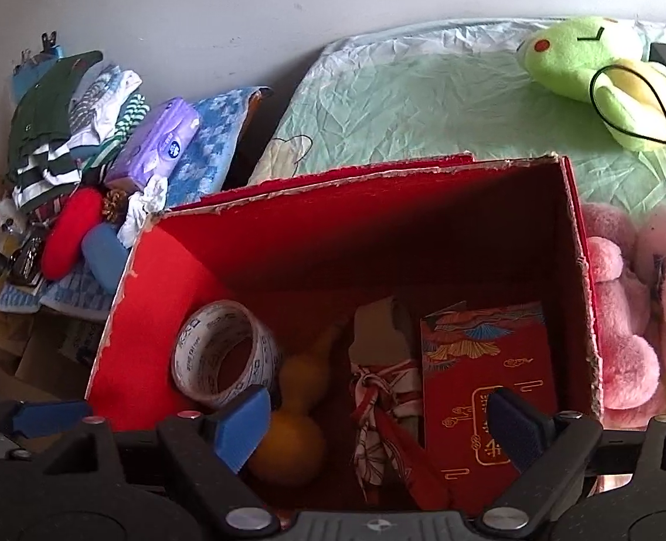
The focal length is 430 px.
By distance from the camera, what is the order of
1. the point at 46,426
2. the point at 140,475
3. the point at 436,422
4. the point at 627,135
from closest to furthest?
1. the point at 140,475
2. the point at 46,426
3. the point at 436,422
4. the point at 627,135

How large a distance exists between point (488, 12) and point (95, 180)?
2.228 feet

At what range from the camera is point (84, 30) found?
71.2 cm

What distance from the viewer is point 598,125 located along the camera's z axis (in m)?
0.36

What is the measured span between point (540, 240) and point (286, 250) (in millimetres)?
185

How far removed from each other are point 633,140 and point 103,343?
17.51 inches

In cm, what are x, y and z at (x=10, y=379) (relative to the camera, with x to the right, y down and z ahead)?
(-102.9, 32.2, 107.1)

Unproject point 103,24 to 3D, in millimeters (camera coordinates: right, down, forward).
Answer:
(-476, -493, 694)

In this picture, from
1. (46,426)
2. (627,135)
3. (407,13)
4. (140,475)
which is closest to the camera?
(140,475)

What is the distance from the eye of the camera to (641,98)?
287 millimetres

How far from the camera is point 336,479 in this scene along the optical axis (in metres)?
0.28

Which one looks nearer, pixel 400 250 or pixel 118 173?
pixel 400 250

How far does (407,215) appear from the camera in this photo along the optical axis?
27.6cm

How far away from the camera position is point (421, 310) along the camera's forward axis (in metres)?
0.33

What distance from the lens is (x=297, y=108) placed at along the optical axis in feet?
1.84

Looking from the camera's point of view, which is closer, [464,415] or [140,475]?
[140,475]

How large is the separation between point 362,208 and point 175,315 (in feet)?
0.59

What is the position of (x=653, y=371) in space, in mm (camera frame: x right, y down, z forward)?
(160, 50, 173)

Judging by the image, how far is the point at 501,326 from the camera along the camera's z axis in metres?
0.26

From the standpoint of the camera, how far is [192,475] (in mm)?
68

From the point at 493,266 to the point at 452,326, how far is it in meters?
0.06

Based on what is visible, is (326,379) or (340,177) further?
(326,379)

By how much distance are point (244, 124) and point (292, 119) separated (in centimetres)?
11.6
